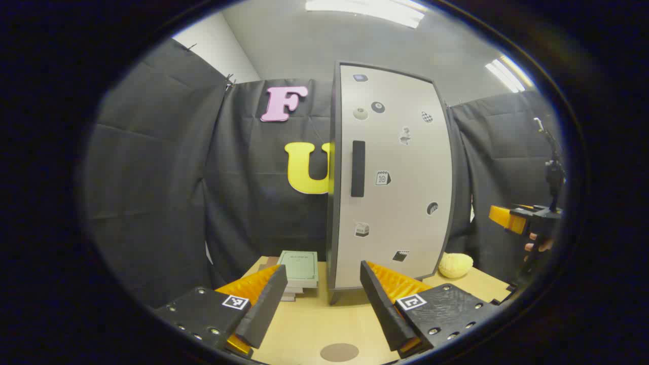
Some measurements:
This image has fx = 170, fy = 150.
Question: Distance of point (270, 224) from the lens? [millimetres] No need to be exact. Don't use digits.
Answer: eight hundred forty-eight millimetres

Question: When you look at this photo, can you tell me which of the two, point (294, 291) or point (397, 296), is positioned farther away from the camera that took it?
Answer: point (294, 291)

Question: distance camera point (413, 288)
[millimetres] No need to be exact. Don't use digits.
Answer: seventy-nine millimetres

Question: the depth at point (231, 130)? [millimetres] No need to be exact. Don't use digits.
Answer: eight hundred fifty-seven millimetres

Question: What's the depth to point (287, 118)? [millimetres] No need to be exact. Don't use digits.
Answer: nine hundred six millimetres

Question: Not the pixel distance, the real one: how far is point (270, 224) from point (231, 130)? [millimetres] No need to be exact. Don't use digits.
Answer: seven hundred thirteen millimetres

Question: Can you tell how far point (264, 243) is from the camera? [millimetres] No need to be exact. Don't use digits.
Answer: eight hundred forty-eight millimetres

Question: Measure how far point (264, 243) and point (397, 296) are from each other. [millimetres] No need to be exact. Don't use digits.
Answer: nine hundred eighteen millimetres

